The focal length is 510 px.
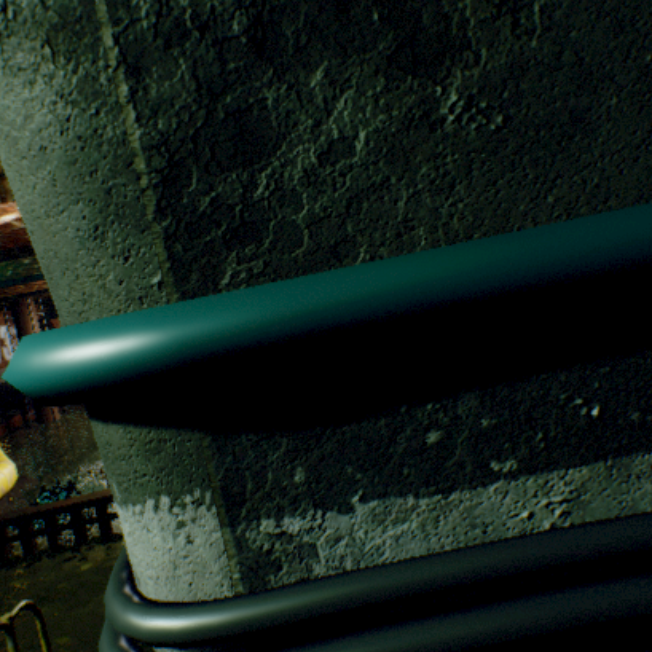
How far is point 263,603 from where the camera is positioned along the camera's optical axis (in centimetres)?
87

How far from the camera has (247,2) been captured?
2.49ft

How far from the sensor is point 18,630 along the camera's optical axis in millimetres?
4880

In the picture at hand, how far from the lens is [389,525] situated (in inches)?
36.3

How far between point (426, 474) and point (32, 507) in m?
6.55

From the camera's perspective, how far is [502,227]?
863 millimetres

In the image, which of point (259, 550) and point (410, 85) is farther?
point (259, 550)

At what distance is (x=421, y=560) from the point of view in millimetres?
896

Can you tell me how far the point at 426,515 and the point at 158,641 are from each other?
1.66ft

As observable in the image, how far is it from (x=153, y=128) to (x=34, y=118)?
0.20m

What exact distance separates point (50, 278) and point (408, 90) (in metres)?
0.70

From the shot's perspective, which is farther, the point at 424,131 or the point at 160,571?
the point at 160,571

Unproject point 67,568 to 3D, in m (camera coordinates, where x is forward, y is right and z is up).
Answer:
(5.95, -3.03, -2.81)

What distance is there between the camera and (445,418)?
0.90m

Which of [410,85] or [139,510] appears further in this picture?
[139,510]

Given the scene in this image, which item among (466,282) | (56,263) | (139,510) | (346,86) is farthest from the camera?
(139,510)

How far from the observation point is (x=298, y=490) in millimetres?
906

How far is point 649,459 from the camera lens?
94cm

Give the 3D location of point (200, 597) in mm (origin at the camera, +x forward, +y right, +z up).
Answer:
(922, -227, -479)

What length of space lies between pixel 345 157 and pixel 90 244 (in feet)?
1.47

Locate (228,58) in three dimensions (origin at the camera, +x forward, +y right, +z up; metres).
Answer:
(0.78, -0.16, 0.42)

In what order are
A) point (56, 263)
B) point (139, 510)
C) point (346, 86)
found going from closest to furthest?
point (346, 86), point (56, 263), point (139, 510)

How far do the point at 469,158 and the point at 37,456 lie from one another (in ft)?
90.7
